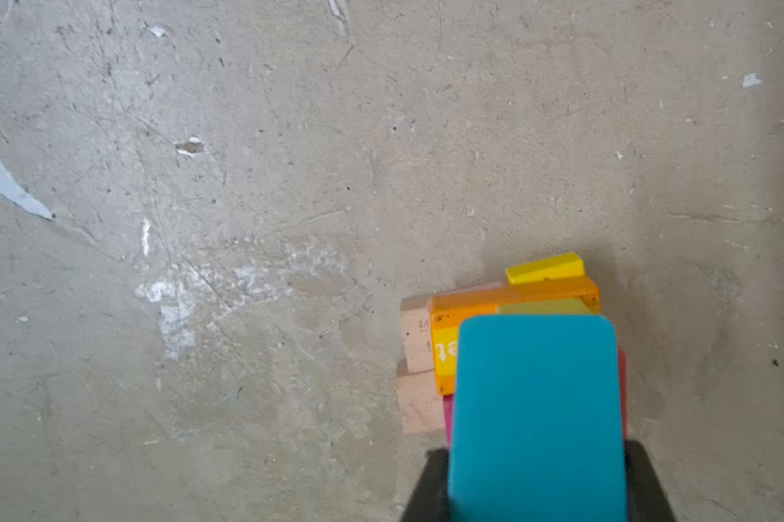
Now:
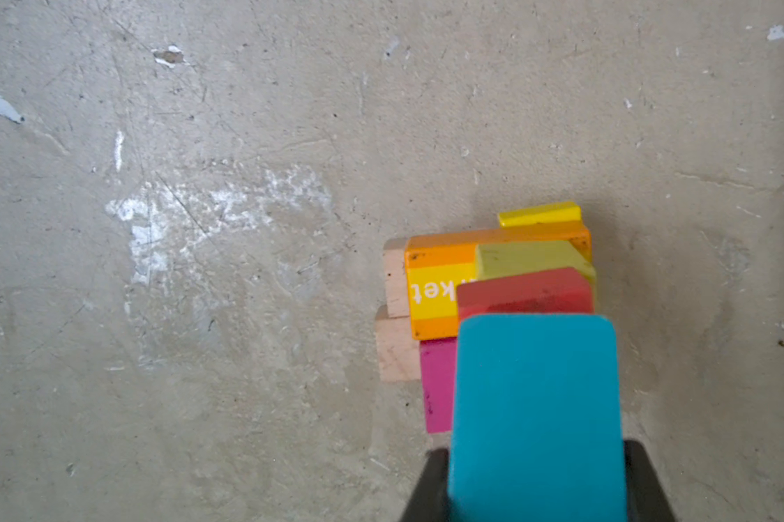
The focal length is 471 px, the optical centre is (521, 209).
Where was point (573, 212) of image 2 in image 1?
[578, 266]
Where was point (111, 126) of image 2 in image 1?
[137, 215]
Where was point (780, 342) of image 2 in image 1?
[774, 362]
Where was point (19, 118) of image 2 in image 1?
[50, 215]
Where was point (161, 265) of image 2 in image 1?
[190, 340]
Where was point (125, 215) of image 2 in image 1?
[154, 296]
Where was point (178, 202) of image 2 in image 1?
[203, 280]
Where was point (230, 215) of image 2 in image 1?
[253, 288]
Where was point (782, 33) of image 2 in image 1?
[756, 79]
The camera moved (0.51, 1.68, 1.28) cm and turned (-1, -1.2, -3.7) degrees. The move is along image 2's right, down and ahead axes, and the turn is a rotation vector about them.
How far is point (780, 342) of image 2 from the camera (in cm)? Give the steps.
Match in image 1: (774, 362)
Lens distortion: small, but non-square pixels can throw off triangulation
Depth ≈ 21.7 cm
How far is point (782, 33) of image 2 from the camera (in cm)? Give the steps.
Match in image 1: (756, 79)
Lens distortion: small, but non-square pixels can throw off triangulation
Depth ≈ 19.0 cm
